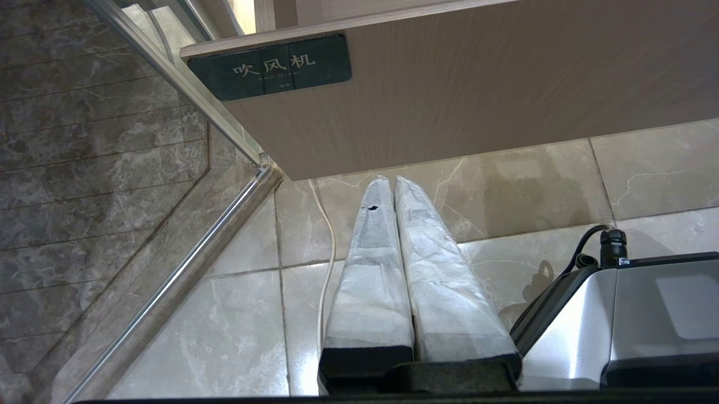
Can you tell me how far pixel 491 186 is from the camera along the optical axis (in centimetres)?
63.9

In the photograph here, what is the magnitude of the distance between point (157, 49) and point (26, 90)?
60.6 centimetres

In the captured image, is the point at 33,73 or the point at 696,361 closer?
the point at 696,361

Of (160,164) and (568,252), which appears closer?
(568,252)

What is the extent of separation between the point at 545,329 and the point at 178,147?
0.649 m

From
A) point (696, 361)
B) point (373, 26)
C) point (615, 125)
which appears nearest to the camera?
point (373, 26)

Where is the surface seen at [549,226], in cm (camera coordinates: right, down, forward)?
(33.4, 2.3, 61.3)

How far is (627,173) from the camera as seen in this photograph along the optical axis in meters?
0.622

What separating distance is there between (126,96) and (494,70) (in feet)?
2.328

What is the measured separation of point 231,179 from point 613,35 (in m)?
0.563

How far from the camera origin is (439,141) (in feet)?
1.321

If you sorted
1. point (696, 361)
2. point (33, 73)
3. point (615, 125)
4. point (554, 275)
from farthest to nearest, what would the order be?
1. point (33, 73)
2. point (554, 275)
3. point (615, 125)
4. point (696, 361)

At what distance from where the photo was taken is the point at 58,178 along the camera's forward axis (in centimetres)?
67.8

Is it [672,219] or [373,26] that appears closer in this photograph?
[373,26]

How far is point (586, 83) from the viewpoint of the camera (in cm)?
31.2

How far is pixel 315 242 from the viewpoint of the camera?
0.637 meters

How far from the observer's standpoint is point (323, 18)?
44.1cm

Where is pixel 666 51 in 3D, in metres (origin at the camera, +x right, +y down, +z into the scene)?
(0.248, -0.128, 0.281)

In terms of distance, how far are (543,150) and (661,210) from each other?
0.705ft

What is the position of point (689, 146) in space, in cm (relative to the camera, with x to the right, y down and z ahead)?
(58.8, -11.7, 62.3)

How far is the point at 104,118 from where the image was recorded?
69.9 centimetres

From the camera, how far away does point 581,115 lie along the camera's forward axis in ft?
1.250

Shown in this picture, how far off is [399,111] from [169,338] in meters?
0.534
